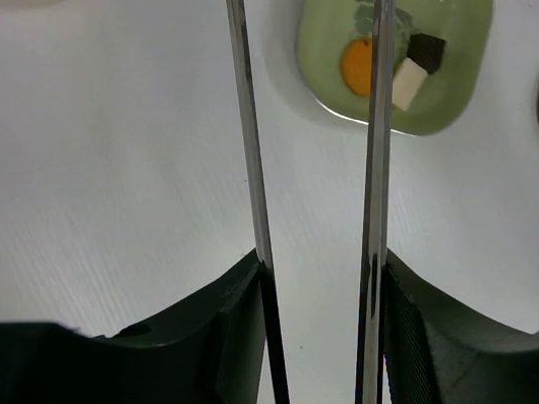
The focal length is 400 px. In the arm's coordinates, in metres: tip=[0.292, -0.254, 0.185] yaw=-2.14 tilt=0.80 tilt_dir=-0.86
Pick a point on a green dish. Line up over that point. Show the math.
Green dish: at (445, 0)
Where the gripper would land: (264, 207)
Gap right in the picture ≈ 0.141 m
Gap up in the picture ≈ 0.159 m
Picture right, in the arm's axes = (cos(yaw), sin(yaw)) = (cos(-2.14), sin(-2.14)) = (-0.539, -0.842)
Picture up, in the arm's axes = (-sin(yaw), cos(yaw)) = (0.842, -0.539)
Move = gap right × picture right + gap up × picture up = 0.141 × (-0.539, -0.842) + 0.159 × (0.842, -0.539) = (0.058, -0.204) m
Goal = tip + move = (0.292, -0.254) + (0.058, -0.204) = (0.350, -0.458) m
Length of the move = √(0.058² + (-0.204)²) = 0.212 m
Lined up before the move (within 0.02 m)? 0.212 ≥ 0.02, so no
